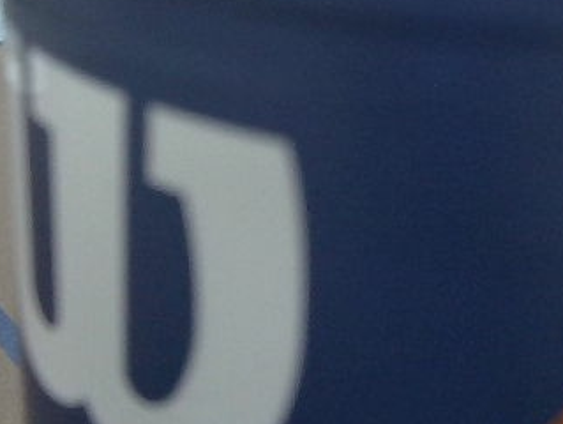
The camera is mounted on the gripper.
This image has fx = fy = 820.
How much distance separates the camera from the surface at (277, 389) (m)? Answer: 0.150 m.
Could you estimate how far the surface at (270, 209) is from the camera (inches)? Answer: 5.8 in.
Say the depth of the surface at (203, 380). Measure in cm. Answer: 15.4 cm.
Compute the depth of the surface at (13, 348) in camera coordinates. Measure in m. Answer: 0.312 m.
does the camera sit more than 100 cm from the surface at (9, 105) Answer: Nope.
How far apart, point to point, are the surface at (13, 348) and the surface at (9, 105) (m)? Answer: 0.209 m.
